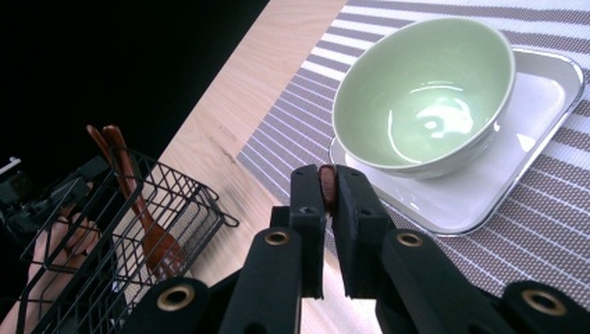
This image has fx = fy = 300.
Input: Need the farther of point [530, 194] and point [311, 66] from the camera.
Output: Point [311, 66]
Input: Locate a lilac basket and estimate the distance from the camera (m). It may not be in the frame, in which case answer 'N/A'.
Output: N/A
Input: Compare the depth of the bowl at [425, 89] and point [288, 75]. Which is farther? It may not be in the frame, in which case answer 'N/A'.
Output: Point [288, 75]
